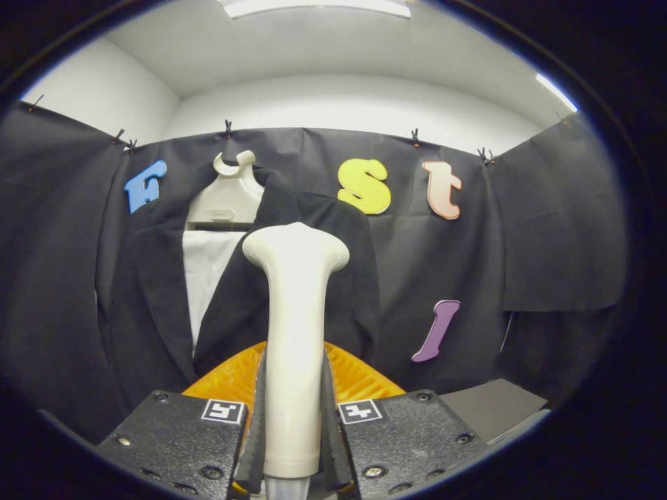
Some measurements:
Is the cream garment steamer at (295, 327) further away from the camera than the black suit jacket at (158, 299)? True or false?
False
Measure the straight-line distance from the cream garment steamer at (295, 327) to the black suit jacket at (158, 299).
Roughly 0.229m
Say which is more distant from the camera: point (346, 310) or point (188, 110).
Point (188, 110)
Distance of point (346, 310) relative to point (186, 256)?
Roughly 0.222m
What's the distance to point (123, 160) from the camera position?
Roughly 0.699m
How far are point (287, 162) and point (437, 251) from each other?
Roughly 0.677m
